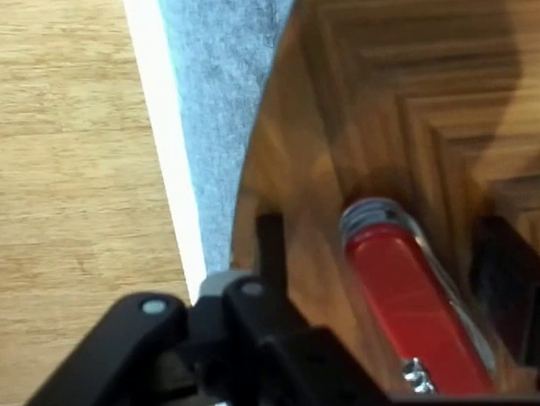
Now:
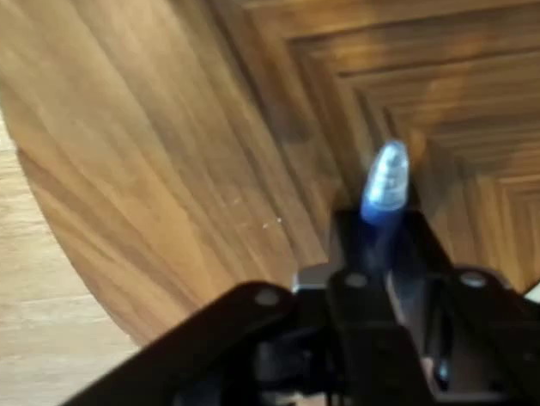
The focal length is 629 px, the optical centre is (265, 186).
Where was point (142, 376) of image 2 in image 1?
on the gripper
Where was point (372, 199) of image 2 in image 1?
hidden
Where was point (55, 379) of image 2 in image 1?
out of view
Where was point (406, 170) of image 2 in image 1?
out of view
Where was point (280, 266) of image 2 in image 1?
hidden
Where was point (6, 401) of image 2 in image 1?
out of view
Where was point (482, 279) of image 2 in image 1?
on the gripper
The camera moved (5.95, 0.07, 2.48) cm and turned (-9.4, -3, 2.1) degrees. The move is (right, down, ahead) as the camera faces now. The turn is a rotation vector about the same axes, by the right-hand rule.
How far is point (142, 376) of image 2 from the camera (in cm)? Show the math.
Same point in image 1: it moves with the camera, so can't triangulate
Depth by eye ≈ 9.8 cm
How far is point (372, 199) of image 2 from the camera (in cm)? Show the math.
Same point in image 1: hidden, so can't triangulate
Depth by eye ≈ 15.8 cm
